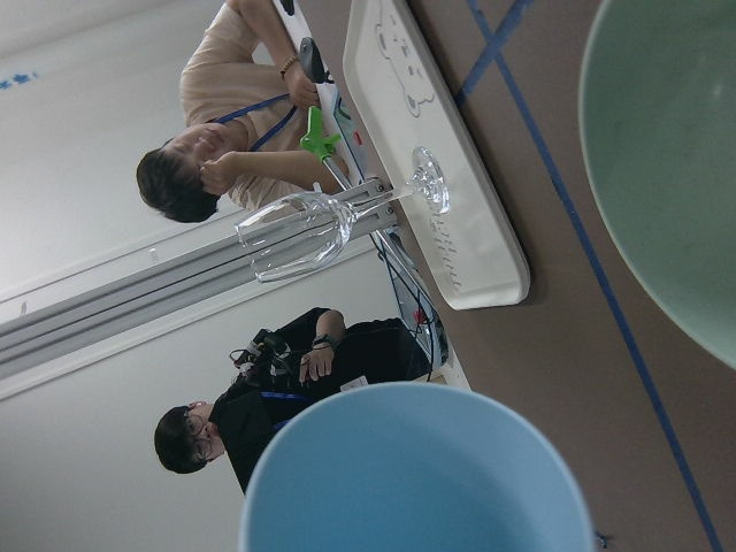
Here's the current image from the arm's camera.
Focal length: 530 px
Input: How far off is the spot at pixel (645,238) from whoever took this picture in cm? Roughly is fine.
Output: Around 20 centimeters
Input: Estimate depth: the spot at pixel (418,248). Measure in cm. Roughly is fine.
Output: Around 68 centimeters
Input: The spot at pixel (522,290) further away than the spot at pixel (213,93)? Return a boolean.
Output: False
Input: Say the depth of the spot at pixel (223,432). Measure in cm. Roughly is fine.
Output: Around 123 centimeters
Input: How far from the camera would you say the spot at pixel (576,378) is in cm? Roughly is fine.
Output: Around 42 centimeters
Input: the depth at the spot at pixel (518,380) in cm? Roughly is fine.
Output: Around 54 centimeters
